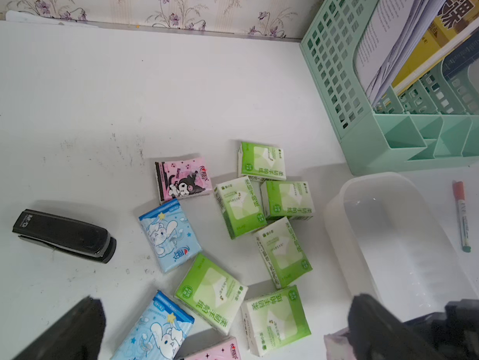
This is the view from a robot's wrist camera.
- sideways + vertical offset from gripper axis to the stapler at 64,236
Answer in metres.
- The in-plane displacement from the gripper axis to the stapler at 64,236 amounts to 0.179 metres to the left and 0.111 metres down.
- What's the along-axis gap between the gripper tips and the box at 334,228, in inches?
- That'd be 9.4 inches.
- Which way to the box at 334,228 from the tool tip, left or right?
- Going by the photo, right.
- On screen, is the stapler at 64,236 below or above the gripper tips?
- The stapler at 64,236 appears above the gripper tips in the 2D image.
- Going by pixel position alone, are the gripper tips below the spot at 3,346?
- No.
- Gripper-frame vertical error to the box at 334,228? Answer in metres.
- The up/down move of the end effector in its own frame that lines it up with the box at 334,228 is 0.171 metres down.
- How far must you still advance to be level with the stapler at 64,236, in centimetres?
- The stapler at 64,236 is 15.8 centimetres ahead.
